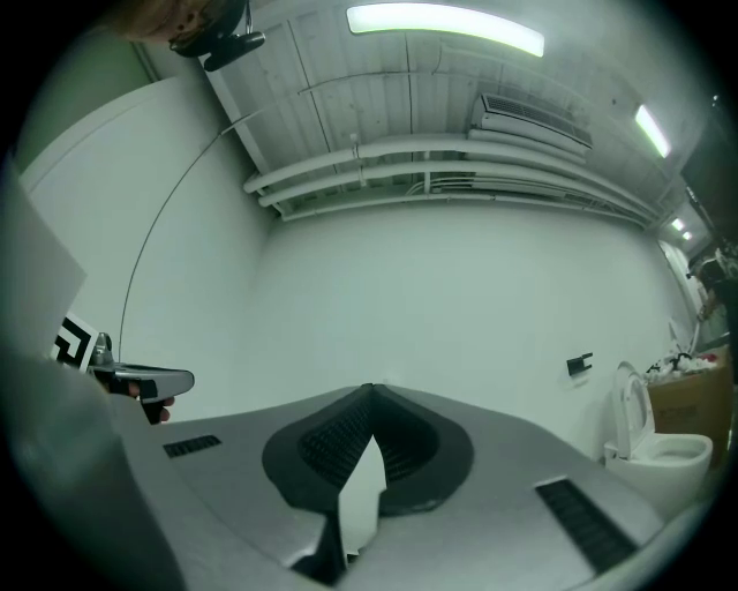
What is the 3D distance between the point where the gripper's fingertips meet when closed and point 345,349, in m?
0.94

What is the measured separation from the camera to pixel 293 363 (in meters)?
1.00

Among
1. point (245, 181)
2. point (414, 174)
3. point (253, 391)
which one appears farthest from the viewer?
point (414, 174)

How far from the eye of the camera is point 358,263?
128.3cm

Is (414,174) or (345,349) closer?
(345,349)

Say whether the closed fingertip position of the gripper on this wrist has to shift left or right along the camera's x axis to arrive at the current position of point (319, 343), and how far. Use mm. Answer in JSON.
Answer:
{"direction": "left", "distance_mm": 304}

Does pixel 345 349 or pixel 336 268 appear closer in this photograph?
pixel 345 349

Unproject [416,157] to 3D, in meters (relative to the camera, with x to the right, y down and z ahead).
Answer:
(0.478, -1.409, 1.479)

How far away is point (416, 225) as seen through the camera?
1.39 meters

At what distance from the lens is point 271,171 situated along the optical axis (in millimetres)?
1348

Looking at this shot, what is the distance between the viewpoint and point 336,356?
0.98 meters

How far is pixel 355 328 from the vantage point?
104.4 centimetres

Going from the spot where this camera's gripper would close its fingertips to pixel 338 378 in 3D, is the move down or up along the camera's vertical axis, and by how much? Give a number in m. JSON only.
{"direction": "down", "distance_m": 0.415}

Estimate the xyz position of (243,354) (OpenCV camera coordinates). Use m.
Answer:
(-0.928, 0.439, 1.081)

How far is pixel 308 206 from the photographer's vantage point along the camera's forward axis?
1.86 m

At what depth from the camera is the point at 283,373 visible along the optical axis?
0.98 metres

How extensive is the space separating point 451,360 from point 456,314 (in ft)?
0.91

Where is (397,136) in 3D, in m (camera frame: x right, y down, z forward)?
(0.235, -1.374, 1.194)

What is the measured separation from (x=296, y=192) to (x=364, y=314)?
4.084ft

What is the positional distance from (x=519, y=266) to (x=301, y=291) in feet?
5.42

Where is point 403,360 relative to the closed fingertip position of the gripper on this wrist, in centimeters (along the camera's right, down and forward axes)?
(18.7, 30.5, 80.4)

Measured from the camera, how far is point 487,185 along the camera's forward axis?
54.02 inches

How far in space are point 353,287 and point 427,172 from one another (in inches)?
46.81

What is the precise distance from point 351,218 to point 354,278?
69.7 cm

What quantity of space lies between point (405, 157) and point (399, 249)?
1.09m

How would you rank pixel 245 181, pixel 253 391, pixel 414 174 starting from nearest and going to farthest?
pixel 253 391 < pixel 245 181 < pixel 414 174

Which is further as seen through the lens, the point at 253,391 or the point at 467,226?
the point at 467,226
